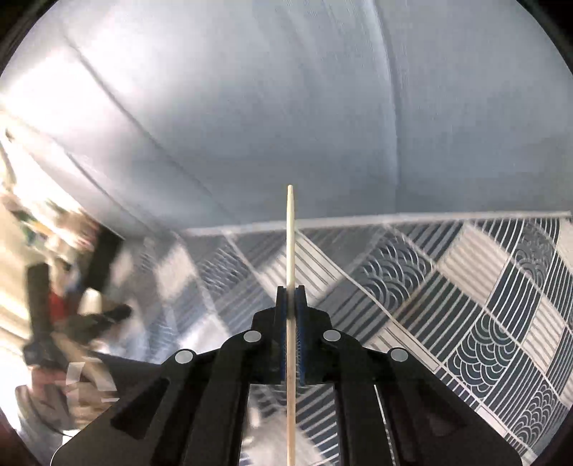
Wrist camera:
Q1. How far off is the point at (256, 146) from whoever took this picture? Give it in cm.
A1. It's roughly 17.8 cm from the lens.

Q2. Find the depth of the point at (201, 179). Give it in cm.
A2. 22.6 cm, roughly.

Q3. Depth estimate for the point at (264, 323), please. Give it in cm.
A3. 9.1 cm from the camera.

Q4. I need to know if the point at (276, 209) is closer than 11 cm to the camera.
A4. nope

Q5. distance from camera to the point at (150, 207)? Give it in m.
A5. About 0.298 m.

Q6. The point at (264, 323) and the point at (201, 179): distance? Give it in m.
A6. About 0.190 m.

